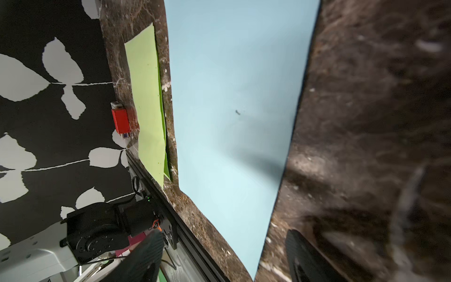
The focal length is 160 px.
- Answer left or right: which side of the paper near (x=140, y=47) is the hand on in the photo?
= right
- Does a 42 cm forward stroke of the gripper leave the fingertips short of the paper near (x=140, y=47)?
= no
